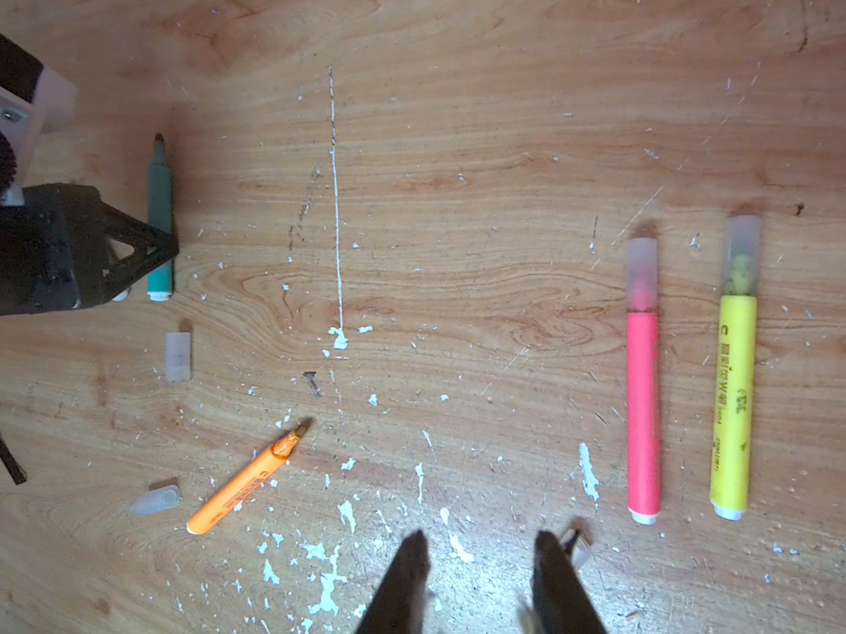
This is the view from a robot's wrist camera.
Could you work out how far sideways the hand has to go to line up with the yellow pen at [733, 401] in metres? Use a full sentence. Answer: Taken left-right from the claw, the yellow pen at [733, 401] is located 0.121 m right.
What's the depth of the yellow pen at [733, 401] in this frame in metres? Use a full sentence. Answer: The yellow pen at [733, 401] has a depth from the camera of 0.206 m.
closest to fingertips? the pink pen at [643, 414] / the orange pen at [244, 479]
Use a full sentence. Answer: Measured against the pink pen at [643, 414] and the orange pen at [244, 479], the gripper tips sit closer to the pink pen.
